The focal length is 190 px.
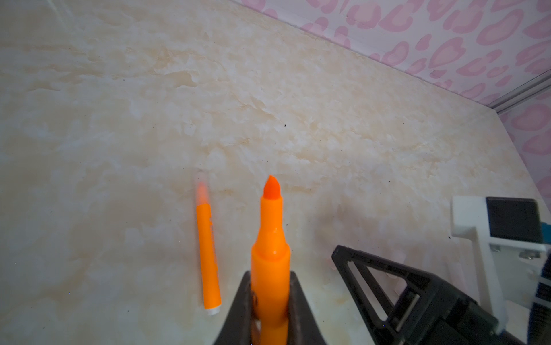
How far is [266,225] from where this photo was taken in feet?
0.224

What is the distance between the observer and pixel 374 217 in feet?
0.955

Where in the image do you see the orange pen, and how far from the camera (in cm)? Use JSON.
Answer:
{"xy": [270, 238], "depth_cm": 6.8}

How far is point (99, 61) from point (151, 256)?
0.801 feet

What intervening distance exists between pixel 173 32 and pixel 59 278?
326mm

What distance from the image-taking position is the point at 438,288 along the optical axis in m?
0.129

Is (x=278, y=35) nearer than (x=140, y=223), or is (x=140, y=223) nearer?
(x=140, y=223)

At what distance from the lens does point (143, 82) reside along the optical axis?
0.844 feet

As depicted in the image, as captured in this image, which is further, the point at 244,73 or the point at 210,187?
the point at 244,73

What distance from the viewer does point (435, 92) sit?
50.7 cm

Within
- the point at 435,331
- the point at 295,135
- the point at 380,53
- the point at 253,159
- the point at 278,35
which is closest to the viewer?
the point at 435,331

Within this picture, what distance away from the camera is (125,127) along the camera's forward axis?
0.749 ft

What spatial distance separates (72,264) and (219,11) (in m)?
0.414

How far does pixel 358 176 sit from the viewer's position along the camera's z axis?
312 millimetres

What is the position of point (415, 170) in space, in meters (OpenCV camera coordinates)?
(0.276, -0.003, 0.361)

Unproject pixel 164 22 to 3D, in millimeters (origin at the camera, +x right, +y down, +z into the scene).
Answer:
(-166, -224, 310)

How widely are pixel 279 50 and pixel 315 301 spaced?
1.277 ft

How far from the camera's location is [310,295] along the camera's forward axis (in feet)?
0.726
